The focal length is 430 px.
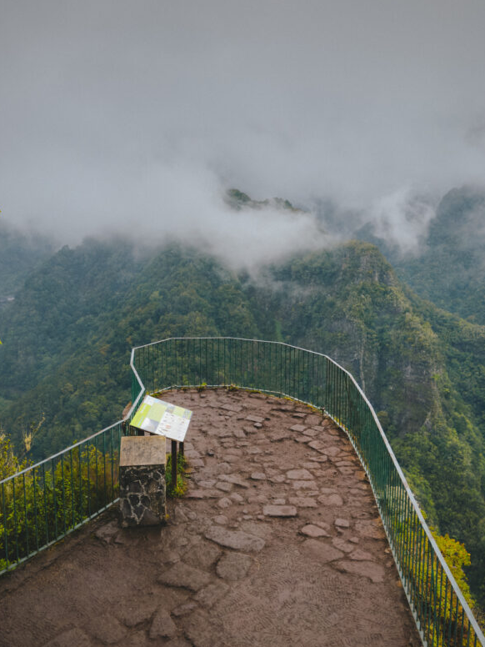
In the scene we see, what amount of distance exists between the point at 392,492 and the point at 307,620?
171cm

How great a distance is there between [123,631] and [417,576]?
8.78 ft

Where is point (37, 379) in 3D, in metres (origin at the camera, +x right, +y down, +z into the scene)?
(-37.17, 10.11, 77.70)

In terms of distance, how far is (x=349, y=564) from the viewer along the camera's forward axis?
4623mm

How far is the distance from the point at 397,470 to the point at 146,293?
68330 millimetres

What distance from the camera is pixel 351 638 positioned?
12.2 feet

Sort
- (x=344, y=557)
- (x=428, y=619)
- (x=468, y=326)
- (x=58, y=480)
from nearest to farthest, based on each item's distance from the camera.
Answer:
(x=428, y=619) → (x=344, y=557) → (x=58, y=480) → (x=468, y=326)

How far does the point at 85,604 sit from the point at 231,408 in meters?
5.47

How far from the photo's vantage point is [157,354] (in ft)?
37.3

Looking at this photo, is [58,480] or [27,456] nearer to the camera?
[58,480]

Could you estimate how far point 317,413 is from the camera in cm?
901

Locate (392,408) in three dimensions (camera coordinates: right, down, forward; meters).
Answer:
(19.44, 10.86, 56.36)

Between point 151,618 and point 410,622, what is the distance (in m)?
2.23

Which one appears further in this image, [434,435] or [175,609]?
[434,435]

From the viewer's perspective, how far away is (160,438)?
17.4 ft

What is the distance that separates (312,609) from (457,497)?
4300 centimetres

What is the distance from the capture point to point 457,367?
69.1m

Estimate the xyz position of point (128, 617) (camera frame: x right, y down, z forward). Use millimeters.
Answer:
(-986, 2534, 3886)

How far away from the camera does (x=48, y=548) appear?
15.8ft

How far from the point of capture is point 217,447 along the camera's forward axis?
24.3ft

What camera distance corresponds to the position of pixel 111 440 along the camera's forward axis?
553 centimetres

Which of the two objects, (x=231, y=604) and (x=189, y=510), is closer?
(x=231, y=604)

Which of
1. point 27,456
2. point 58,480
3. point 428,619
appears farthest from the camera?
point 27,456
